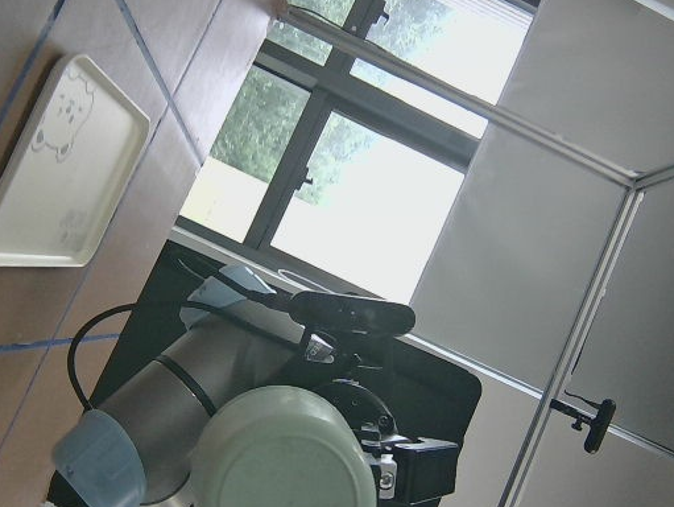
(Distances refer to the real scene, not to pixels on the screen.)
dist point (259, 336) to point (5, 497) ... 76 cm
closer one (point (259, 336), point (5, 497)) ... point (259, 336)
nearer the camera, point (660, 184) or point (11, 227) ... point (11, 227)
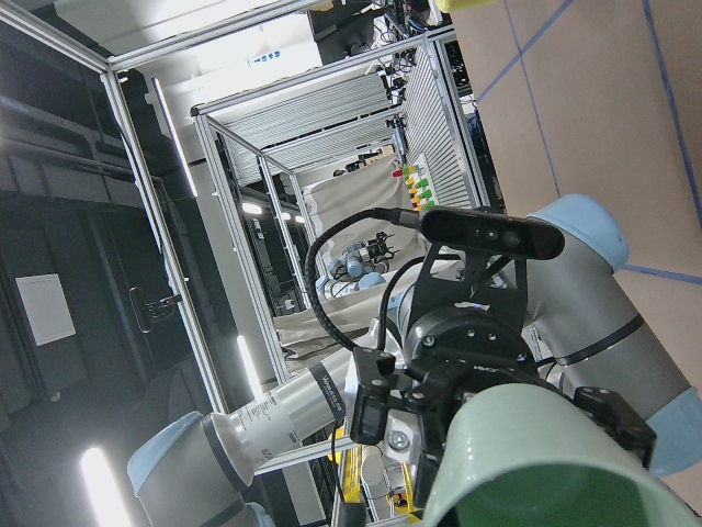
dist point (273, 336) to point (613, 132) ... 160 cm
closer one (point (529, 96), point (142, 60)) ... point (529, 96)
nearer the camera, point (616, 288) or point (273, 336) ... point (616, 288)
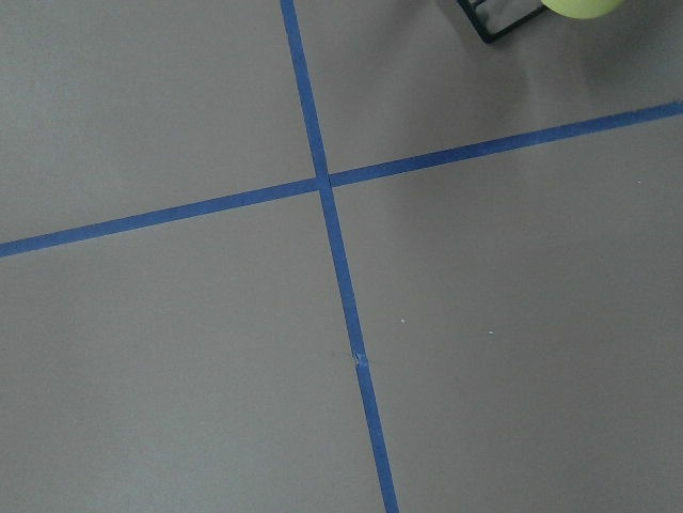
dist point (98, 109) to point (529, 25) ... 33 cm
